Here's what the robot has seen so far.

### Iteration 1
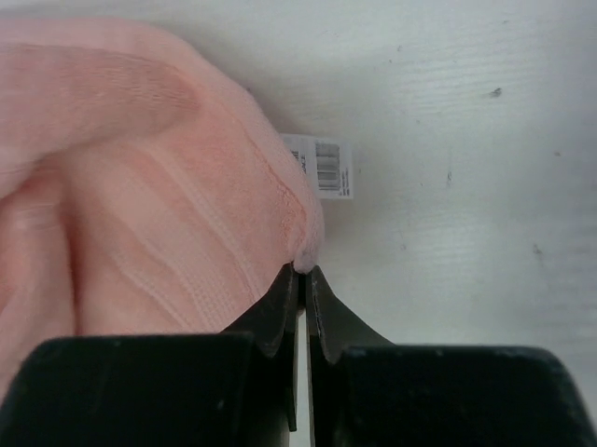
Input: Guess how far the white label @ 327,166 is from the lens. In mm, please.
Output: 182 millimetres
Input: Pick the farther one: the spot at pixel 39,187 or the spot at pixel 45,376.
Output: the spot at pixel 39,187
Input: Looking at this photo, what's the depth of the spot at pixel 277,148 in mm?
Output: 163 millimetres
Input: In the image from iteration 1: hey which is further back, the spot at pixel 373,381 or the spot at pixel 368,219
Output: the spot at pixel 368,219

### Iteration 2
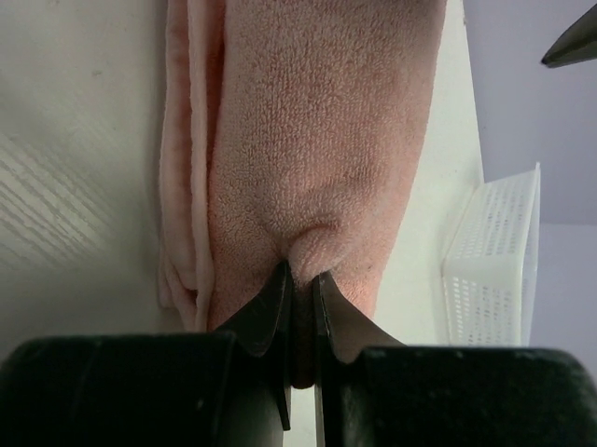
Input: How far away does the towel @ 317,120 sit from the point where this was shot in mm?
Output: 124 millimetres

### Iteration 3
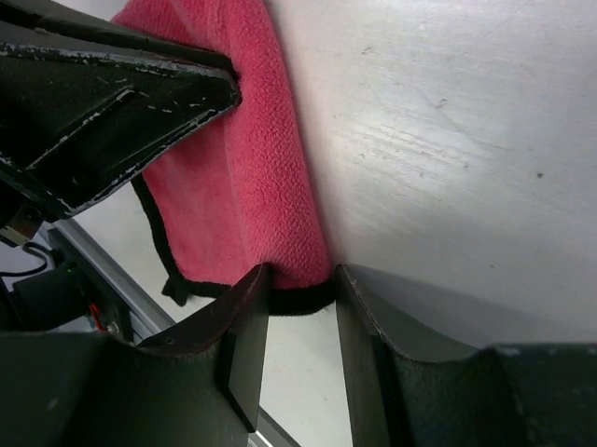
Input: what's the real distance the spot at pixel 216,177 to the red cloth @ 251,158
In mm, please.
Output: 35 millimetres
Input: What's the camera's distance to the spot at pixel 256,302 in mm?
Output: 112 millimetres
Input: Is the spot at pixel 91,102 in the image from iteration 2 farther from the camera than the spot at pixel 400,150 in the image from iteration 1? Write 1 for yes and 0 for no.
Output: 0
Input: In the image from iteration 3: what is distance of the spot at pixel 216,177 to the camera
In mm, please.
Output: 166 millimetres
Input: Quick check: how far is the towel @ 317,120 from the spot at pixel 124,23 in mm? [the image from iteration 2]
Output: 87 millimetres
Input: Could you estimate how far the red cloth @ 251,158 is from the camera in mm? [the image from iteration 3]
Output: 138 millimetres
